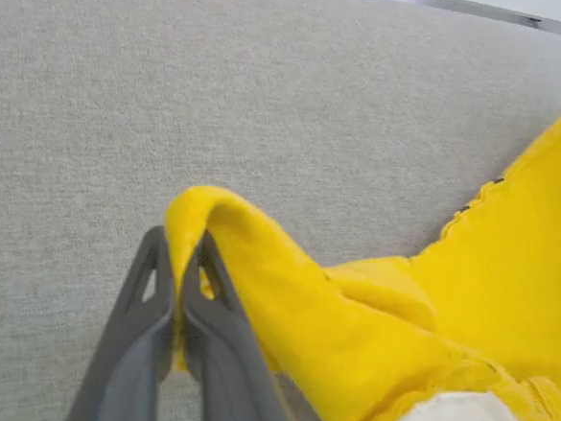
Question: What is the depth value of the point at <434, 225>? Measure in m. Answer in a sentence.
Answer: The depth of the point at <434, 225> is 0.269 metres.

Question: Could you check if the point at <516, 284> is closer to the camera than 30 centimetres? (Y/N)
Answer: Y

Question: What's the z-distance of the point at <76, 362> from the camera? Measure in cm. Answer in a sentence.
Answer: The distance from the camera to the point at <76, 362> is 14.8 centimetres.

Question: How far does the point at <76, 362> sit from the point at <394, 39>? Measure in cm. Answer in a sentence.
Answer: A string stretched from the point at <394, 39> to the point at <76, 362> would measure 34.7 centimetres.

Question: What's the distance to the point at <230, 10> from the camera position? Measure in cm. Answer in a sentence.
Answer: In camera coordinates, the point at <230, 10> has a depth of 32.3 centimetres.

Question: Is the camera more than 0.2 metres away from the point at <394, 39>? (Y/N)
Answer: Y

